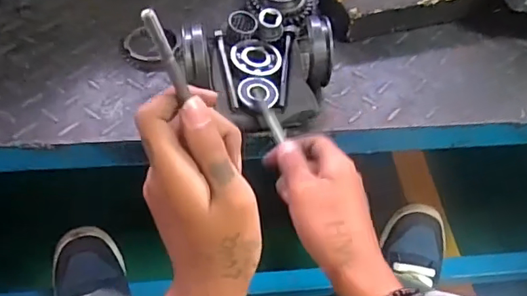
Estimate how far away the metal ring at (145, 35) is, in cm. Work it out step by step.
Opposite edges: (122, 41), (179, 48)
Real size ≈ 6.1 cm
Size in pixels = √((179 - 122)² + (48 - 41)²) = 57 px
Focal length ≈ 520 px
Depth = focal length × real size / size in pixels = 520 × 6.1 / 57 = 55.6 cm
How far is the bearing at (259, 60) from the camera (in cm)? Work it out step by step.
Opposite edges: (230, 51), (281, 64)
Real size ≈ 5.4 cm
Size in pixels = √((281 - 230)² + (64 - 51)²) = 53 px
Depth = focal length × real size / size in pixels = 520 × 5.4 / 53 = 53.0 cm
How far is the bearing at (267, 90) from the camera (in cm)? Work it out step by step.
Opposite edges: (237, 92), (278, 92)
Real size ≈ 4.0 cm
Size in pixels = 278 - 237 = 41 px
Depth = focal length × real size / size in pixels = 520 × 4.0 / 41 = 50.7 cm
